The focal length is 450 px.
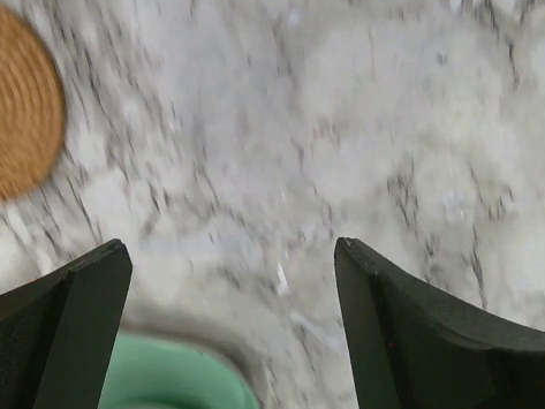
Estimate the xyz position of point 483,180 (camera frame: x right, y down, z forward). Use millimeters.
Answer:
(97, -11, 212)

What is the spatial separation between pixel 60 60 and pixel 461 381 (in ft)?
0.71

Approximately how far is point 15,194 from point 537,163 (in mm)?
256

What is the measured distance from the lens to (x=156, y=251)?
0.789ft

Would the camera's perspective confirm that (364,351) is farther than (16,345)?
Yes

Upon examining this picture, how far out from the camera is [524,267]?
0.22 m

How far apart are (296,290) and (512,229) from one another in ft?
0.36

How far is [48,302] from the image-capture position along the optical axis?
0.09 m

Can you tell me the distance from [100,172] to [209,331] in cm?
10.5

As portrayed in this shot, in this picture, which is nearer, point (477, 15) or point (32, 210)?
point (477, 15)

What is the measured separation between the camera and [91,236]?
0.792ft

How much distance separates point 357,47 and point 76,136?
0.14 meters

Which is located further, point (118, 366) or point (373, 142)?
point (118, 366)

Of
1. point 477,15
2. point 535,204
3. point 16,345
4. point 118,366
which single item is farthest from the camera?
point 118,366

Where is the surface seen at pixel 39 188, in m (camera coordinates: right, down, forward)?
(-0.124, -0.009, 0.235)

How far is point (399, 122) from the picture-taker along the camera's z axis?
20.6cm

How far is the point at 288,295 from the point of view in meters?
0.24

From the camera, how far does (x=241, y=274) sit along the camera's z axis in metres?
0.24

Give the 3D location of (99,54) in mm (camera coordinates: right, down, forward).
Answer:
(-82, -71, 208)

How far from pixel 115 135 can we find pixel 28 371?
159 mm

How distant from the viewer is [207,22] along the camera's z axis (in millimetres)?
199

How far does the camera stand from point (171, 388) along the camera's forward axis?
0.873ft

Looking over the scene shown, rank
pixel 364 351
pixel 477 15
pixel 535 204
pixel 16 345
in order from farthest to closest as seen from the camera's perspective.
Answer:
pixel 535 204 → pixel 477 15 → pixel 364 351 → pixel 16 345
